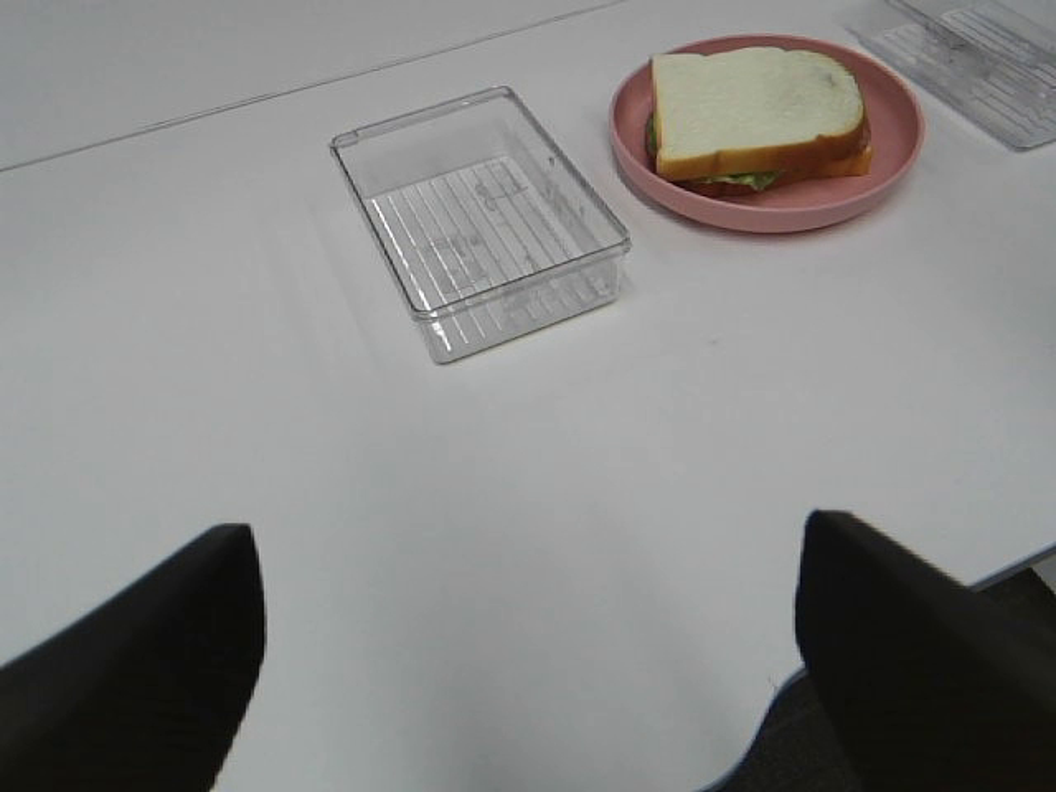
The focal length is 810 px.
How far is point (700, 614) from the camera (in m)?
0.37
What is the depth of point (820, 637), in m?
0.11
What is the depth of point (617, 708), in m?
0.34
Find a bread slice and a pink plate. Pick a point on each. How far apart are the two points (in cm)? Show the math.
Bread slice: pixel (753, 108), depth ≈ 54.0 cm
Pink plate: pixel (822, 202), depth ≈ 53.8 cm
Gap in the image plane ≈ 7.7 cm
Depth gap = 54.0 − 53.8 = 0.2 cm
Total distance = √(gap in the image plane² + depth gap²) = √(7.7² + 0.2²) = 7.7 cm
